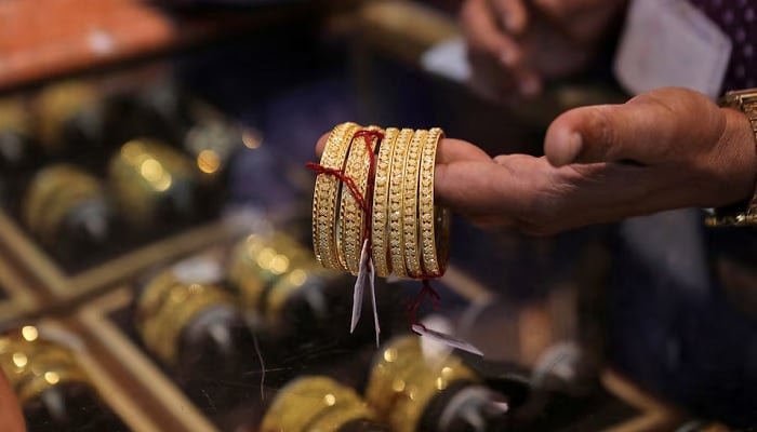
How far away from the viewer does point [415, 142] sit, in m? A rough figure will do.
The camera is 0.59 meters from point [415, 142].
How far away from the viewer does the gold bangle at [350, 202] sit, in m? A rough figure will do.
The camera is 0.59 meters from the gold bangle at [350, 202].
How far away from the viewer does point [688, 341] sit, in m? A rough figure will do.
The camera is 0.73 meters from point [688, 341].
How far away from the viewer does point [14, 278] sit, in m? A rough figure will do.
The camera is 0.85 meters from point [14, 278].
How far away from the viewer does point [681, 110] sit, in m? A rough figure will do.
The camera is 0.56 meters from point [681, 110].
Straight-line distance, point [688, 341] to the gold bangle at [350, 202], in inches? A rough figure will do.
9 inches or so.
